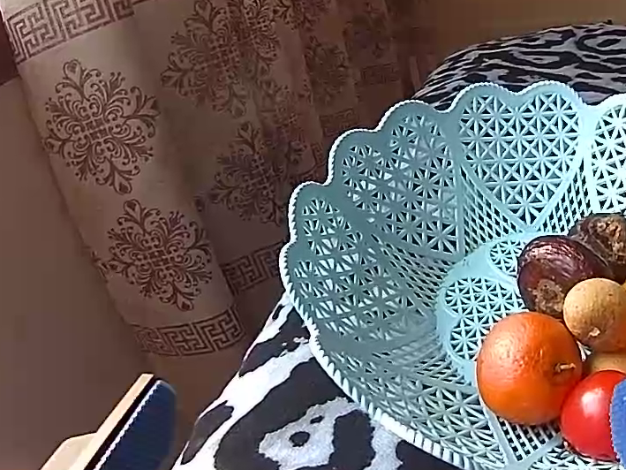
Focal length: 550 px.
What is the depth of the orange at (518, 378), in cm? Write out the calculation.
True span: about 3.8 cm
Edge pixels: (497, 414), (556, 319)
Span in the image = sqrt((556 - 497)^2 + (414 - 319)^2) = 112 px
Distance from the camera = focal length * true span / span in the image = 550 * 3.8 / 112 = 18.7 cm
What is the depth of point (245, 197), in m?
0.68
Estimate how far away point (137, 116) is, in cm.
49.5
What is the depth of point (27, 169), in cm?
49.6
